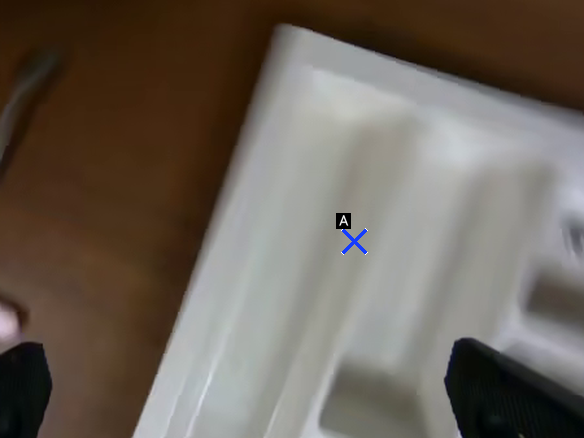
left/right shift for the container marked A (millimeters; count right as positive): +71
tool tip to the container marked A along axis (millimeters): 182
